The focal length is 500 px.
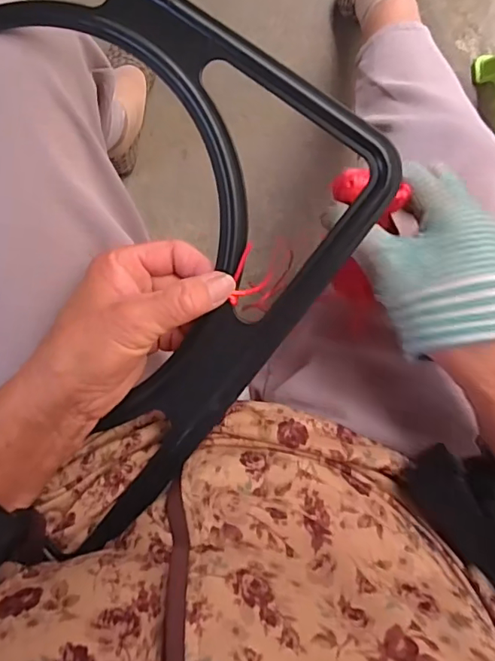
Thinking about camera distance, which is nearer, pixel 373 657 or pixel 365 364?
pixel 373 657

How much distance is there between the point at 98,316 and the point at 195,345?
0.063 metres

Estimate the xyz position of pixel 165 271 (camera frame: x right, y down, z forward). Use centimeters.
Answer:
(-5.2, -3.9, 30.2)

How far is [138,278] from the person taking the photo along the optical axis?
29.2cm

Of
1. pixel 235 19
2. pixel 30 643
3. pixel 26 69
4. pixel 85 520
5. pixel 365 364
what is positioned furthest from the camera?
pixel 235 19

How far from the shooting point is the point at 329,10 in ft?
2.491

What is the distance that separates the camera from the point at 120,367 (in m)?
0.269

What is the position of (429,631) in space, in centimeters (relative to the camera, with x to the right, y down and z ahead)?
(6.9, 11.5, 25.2)

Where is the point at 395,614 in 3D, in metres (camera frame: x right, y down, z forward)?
(0.056, 0.109, 0.249)

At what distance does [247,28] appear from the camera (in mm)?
761

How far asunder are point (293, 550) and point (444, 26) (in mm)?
848

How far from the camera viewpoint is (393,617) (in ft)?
0.814

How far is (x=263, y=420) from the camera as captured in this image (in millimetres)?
349

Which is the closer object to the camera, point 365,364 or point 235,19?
point 365,364

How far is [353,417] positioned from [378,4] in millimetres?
585

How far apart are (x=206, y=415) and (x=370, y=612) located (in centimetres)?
11.4

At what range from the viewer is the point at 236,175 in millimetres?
275

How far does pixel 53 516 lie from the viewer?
1.093ft

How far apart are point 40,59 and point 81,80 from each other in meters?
0.042

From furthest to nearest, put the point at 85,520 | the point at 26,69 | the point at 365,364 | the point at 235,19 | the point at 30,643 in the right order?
the point at 235,19 → the point at 365,364 → the point at 85,520 → the point at 26,69 → the point at 30,643

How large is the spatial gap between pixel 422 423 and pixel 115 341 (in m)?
0.230

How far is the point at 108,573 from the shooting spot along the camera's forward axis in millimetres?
257

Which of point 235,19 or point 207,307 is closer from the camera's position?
point 207,307
